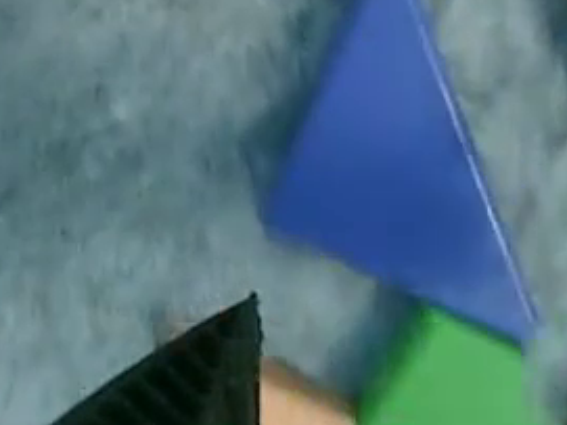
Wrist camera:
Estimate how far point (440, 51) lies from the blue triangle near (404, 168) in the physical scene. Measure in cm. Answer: Best guess: 1.9 cm.
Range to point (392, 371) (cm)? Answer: Close to 15.3 cm.
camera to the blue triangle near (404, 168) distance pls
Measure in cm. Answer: It's roughly 13.8 cm from the lens.
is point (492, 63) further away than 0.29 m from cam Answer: no
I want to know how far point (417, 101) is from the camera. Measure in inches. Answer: It's about 5.3 in away.
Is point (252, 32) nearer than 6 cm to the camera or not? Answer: no
